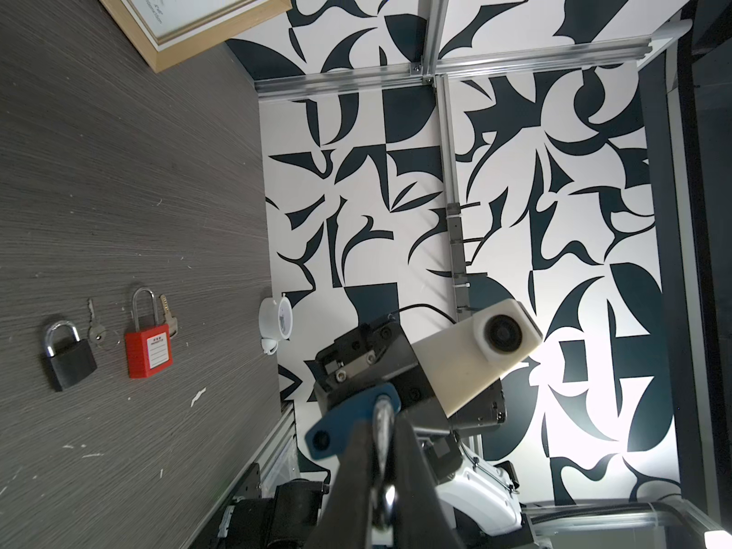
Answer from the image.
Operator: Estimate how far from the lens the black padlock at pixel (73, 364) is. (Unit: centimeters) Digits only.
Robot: 25.6
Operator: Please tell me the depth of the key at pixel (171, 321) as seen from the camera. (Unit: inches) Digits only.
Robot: 15.1
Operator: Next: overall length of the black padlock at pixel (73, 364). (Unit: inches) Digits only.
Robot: 2.0
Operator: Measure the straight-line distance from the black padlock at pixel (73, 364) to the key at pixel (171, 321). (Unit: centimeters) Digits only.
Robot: 12.8
